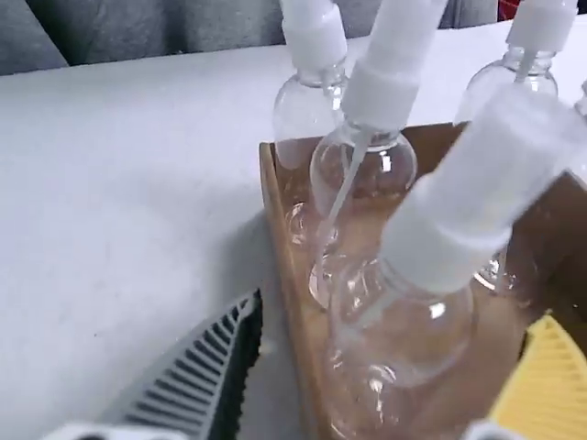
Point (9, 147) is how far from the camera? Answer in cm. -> Roughly 29.8 cm
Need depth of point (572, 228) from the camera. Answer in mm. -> Roughly 222 mm
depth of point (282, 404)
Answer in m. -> Roughly 0.179 m
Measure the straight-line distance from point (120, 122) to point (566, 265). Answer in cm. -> Roughly 30.8 cm
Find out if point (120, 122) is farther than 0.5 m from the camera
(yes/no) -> No
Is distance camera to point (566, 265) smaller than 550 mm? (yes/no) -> Yes
